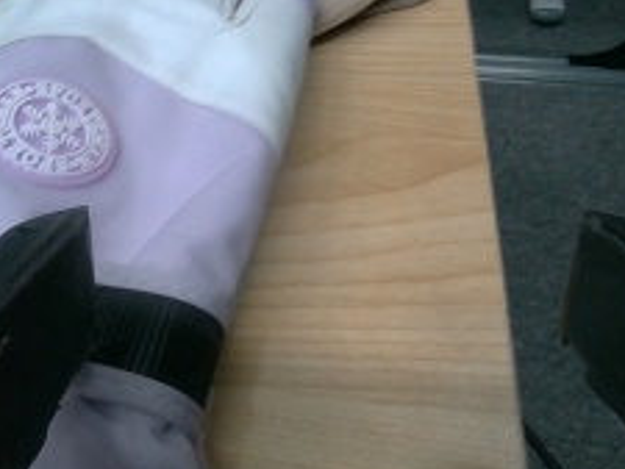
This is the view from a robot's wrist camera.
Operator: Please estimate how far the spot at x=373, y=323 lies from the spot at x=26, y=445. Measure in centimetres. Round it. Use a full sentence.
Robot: Between the spot at x=373, y=323 and the spot at x=26, y=445, the distance is 8 centimeters.
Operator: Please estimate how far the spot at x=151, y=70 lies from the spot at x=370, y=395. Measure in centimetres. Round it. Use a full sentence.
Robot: Between the spot at x=151, y=70 and the spot at x=370, y=395, the distance is 10 centimeters.
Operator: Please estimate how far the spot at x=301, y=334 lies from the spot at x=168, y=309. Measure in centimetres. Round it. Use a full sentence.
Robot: Between the spot at x=301, y=334 and the spot at x=168, y=309, the distance is 4 centimeters.
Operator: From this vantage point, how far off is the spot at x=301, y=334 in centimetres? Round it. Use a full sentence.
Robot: In camera coordinates, the spot at x=301, y=334 has a depth of 14 centimeters.
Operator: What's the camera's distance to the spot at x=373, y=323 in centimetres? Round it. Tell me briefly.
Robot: The spot at x=373, y=323 is at a depth of 14 centimeters.
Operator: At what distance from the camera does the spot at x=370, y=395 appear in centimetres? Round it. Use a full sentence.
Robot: The image puts the spot at x=370, y=395 at a depth of 13 centimeters.
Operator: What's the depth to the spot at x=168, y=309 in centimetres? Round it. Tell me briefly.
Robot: The depth of the spot at x=168, y=309 is 10 centimeters.
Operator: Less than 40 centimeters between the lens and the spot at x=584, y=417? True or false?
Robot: false
